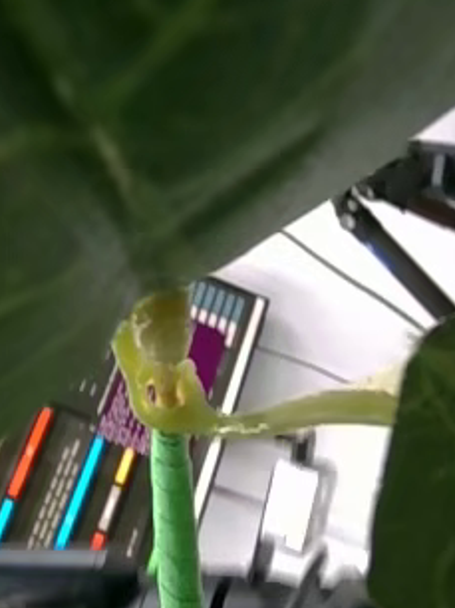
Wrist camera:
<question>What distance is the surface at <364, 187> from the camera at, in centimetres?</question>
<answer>117.1 cm, roughly.</answer>
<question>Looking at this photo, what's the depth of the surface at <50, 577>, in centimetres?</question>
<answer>42.5 cm from the camera.</answer>
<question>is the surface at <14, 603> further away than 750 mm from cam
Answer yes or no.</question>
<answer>no</answer>
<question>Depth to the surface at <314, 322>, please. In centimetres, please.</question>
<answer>It's about 239.0 cm away.</answer>
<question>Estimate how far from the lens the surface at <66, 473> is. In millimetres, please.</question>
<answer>That's 2002 mm.</answer>
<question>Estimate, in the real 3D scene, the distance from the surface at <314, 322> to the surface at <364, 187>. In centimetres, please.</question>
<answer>Around 124.2 cm.</answer>
